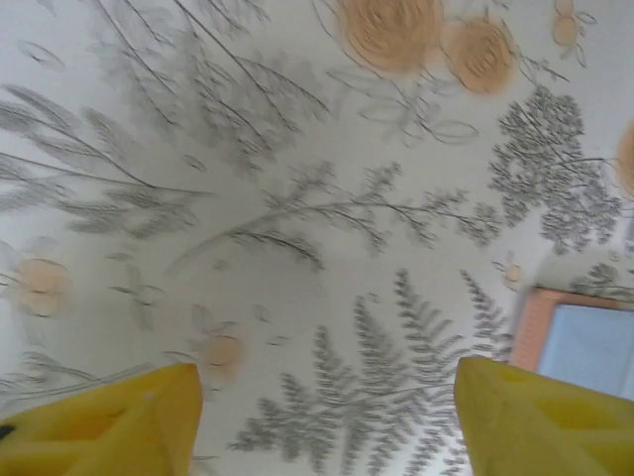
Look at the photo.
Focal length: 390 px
- Would you say the surface at x=465, y=54 is behind the surface at x=101, y=197, depth-wise, from the camera's view? Return a boolean.
- True
- hey which is further back, the surface at x=610, y=374 or the surface at x=366, y=392
- The surface at x=610, y=374
- The surface at x=465, y=54 from the surface at x=599, y=60, distance (mm)?
- 70 millimetres
